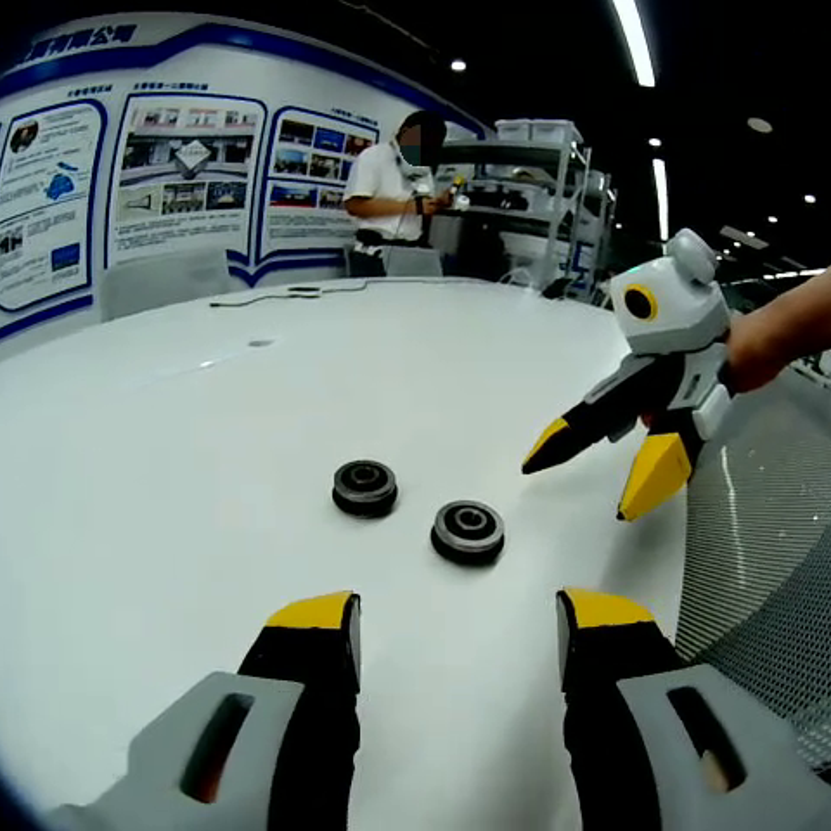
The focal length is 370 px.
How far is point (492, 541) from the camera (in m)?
0.200
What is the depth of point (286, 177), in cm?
180.2
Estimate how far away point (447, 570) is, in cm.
19.9
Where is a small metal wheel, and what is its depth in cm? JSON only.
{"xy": [468, 532], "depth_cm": 20.3}
